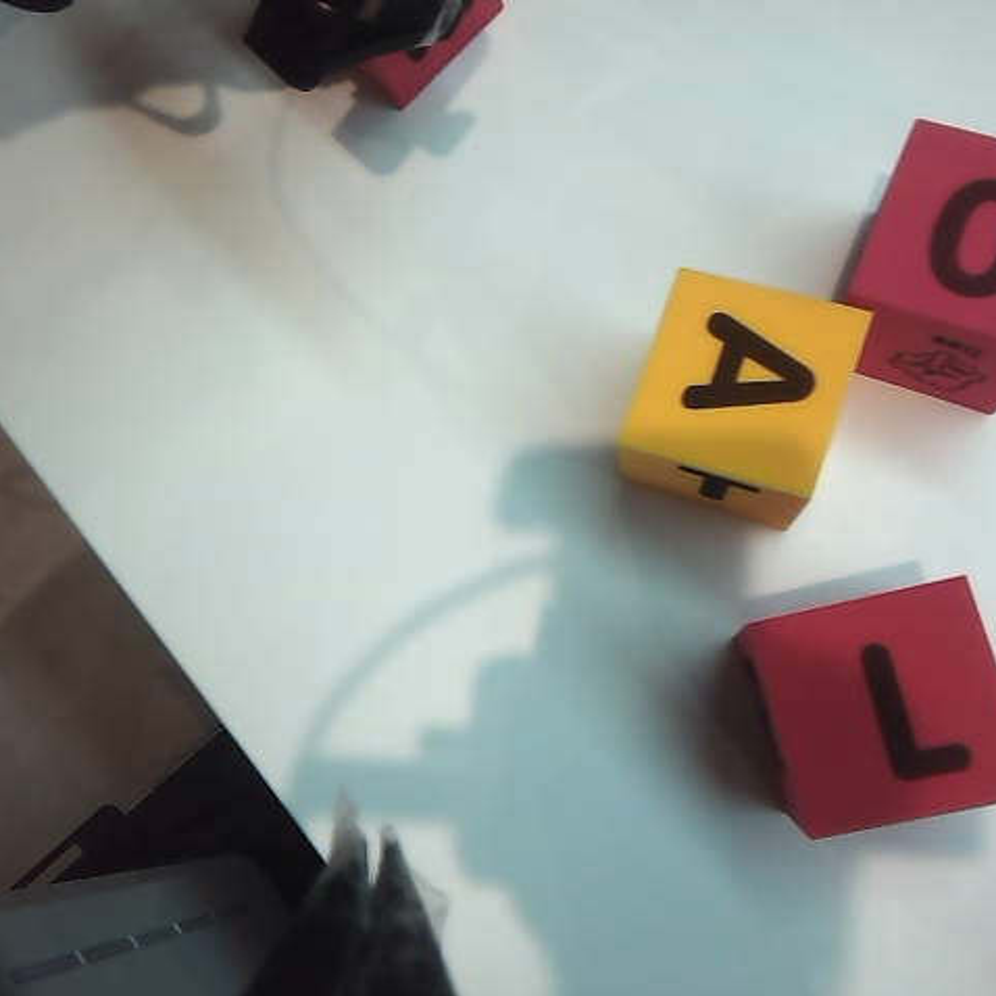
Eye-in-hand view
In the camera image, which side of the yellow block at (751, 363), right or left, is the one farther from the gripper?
Right
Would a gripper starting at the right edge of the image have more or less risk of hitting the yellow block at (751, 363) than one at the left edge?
More
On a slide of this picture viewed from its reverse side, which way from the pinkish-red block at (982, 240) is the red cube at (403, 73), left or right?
Right
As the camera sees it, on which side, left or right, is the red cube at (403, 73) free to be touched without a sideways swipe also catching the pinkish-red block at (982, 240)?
Left
